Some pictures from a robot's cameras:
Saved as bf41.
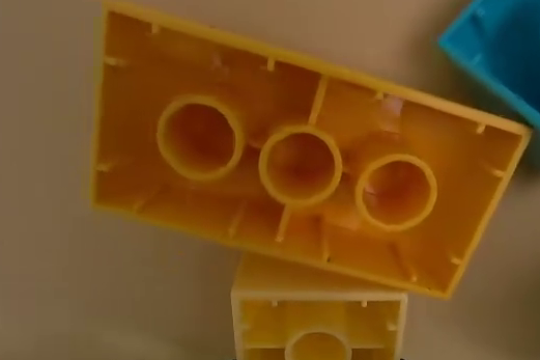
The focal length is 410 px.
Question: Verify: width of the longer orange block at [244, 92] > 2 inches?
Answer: no

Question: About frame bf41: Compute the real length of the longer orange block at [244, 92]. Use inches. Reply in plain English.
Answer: Tip to tip, the longer orange block at [244, 92] measures about 2.5 inches.

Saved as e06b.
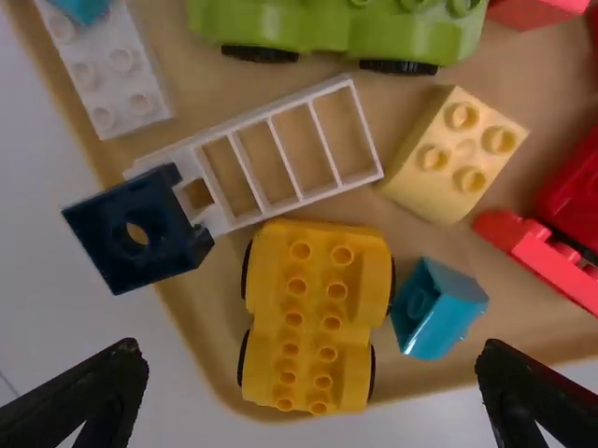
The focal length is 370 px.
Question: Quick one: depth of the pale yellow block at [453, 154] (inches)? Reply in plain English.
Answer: Along the camera's viewing axis, the pale yellow block at [453, 154] is 5.1 inches out.

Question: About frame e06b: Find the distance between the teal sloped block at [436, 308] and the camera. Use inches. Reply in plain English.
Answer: The camera sees the teal sloped block at [436, 308] at a depth of 5.8 inches.

